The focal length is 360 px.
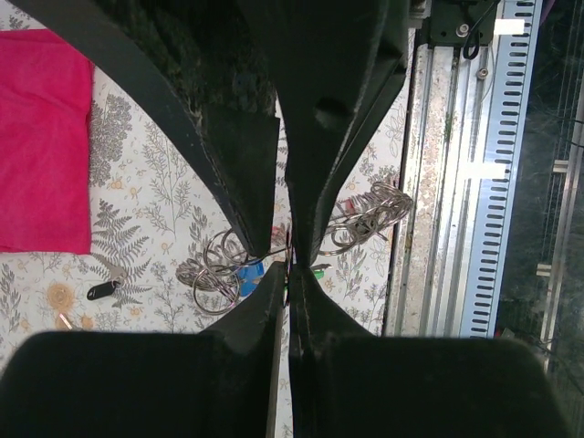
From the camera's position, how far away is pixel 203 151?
0.095m

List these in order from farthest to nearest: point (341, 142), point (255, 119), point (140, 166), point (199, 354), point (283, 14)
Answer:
point (140, 166), point (255, 119), point (341, 142), point (283, 14), point (199, 354)

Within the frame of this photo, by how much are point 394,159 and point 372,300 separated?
180mm

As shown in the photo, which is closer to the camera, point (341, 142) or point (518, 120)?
point (341, 142)

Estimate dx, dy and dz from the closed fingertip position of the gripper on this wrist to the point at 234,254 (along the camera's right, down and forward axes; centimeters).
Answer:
(-7.7, 2.2, 32.7)

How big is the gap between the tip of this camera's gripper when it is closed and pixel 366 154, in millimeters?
322

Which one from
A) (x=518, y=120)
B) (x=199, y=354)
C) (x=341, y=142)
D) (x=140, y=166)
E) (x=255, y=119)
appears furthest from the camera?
(x=140, y=166)

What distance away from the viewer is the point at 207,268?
0.480m

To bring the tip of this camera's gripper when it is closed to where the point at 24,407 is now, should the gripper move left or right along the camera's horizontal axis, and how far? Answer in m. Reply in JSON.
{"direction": "left", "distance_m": 0.019}

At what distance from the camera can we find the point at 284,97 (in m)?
0.072

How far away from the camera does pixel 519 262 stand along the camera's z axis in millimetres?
423

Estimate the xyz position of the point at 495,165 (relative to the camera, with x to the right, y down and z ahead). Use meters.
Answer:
(0.240, -0.069, 0.418)

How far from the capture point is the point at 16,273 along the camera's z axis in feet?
1.735

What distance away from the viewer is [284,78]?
66 millimetres

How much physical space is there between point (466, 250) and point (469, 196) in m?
0.066

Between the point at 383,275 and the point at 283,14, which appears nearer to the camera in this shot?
the point at 283,14

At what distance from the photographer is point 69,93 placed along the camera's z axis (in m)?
0.473

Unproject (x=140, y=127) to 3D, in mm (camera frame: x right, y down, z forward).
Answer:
(-208, -131, 479)

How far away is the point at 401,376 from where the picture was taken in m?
0.031

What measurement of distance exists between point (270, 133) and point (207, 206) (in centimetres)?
36.8

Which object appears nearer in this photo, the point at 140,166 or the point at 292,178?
the point at 292,178

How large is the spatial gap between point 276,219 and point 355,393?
432 mm

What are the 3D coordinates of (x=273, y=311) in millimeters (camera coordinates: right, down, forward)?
(-5, 22, 91)

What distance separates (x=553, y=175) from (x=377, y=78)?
1.355 ft

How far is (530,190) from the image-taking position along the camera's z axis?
16.32 inches

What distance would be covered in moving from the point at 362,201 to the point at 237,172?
13.89 inches

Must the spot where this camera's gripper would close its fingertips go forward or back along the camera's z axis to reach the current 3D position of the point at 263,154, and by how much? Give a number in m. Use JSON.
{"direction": "back", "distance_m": 0.027}
